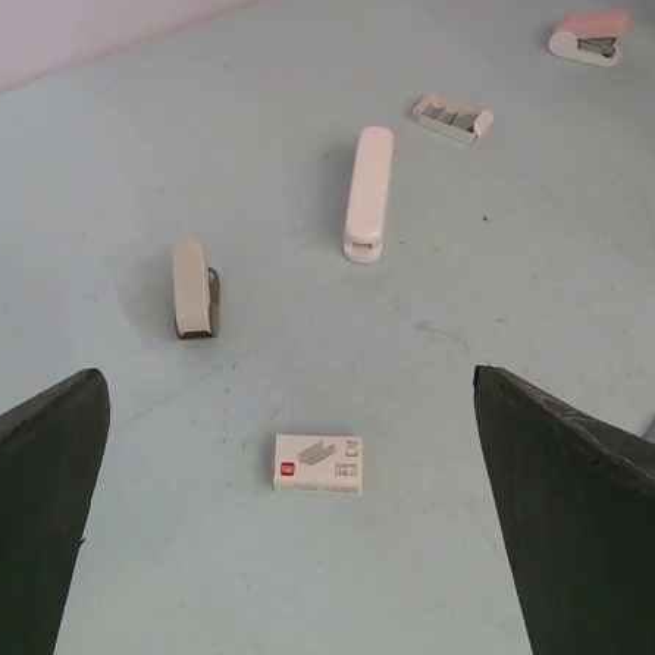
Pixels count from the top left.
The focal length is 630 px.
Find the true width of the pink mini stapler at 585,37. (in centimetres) Just about 6.0 centimetres.
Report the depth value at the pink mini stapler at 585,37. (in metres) Estimated at 0.586 metres.
